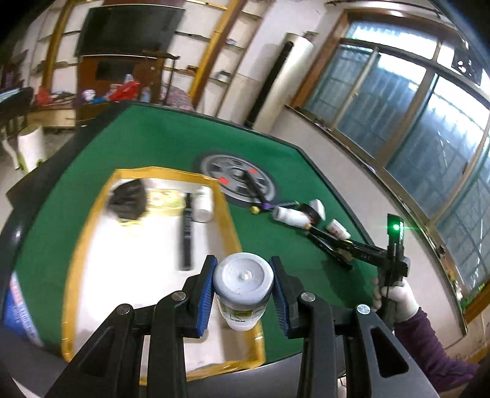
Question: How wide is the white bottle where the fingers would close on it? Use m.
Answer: approximately 0.036 m

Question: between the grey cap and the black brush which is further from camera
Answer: the black brush

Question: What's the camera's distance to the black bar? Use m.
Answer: approximately 0.255 m

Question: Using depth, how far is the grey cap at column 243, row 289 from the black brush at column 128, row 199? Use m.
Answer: approximately 0.217 m

